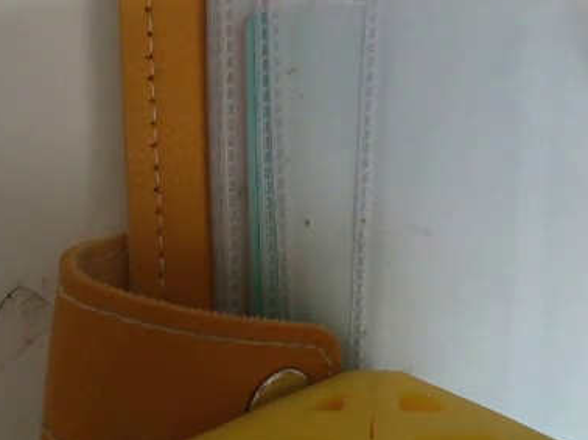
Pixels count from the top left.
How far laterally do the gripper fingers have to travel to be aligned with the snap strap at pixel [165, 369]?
It comes to 25 mm left.
